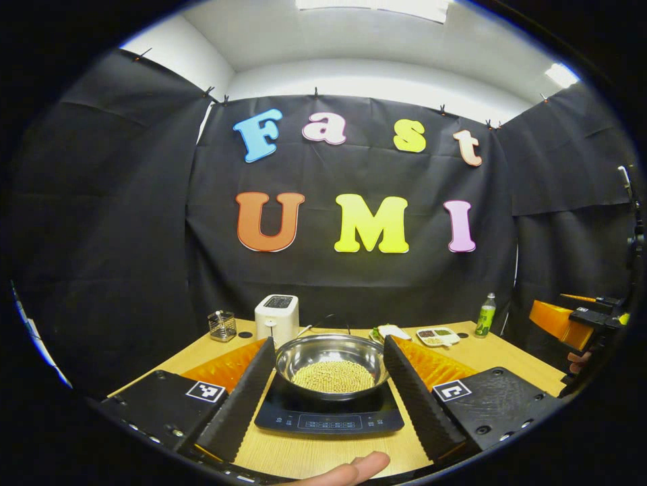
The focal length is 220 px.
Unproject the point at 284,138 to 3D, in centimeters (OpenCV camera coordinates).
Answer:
(-20.0, -59.1, 95.2)

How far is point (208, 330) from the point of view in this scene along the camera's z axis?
0.868 metres

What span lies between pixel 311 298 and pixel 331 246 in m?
0.271

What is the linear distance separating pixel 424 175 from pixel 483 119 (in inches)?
38.92

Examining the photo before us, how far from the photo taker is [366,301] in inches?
35.83

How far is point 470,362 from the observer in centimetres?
40.4

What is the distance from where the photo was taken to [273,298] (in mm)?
724

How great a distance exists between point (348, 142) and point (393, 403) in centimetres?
114.3

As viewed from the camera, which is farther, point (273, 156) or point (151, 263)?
point (273, 156)

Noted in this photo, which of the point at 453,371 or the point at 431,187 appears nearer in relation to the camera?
the point at 453,371

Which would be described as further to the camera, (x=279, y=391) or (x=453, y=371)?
(x=279, y=391)

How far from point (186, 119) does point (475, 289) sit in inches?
69.12

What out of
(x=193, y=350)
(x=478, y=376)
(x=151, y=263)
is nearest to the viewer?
(x=478, y=376)

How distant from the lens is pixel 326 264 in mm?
923

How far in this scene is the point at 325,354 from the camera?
46.0cm

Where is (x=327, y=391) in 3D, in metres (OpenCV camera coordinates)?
(0.003, 0.325, 0.325)

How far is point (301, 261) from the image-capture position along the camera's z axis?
917 mm

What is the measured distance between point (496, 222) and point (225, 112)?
1.683 meters

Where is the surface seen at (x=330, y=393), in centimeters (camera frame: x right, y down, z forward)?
(0.7, 26.2, 25.4)

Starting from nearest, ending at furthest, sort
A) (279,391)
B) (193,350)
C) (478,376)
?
(478,376)
(279,391)
(193,350)

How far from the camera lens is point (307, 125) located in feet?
3.159

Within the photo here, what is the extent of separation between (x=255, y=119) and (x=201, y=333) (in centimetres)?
126.3

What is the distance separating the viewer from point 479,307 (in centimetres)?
82.6
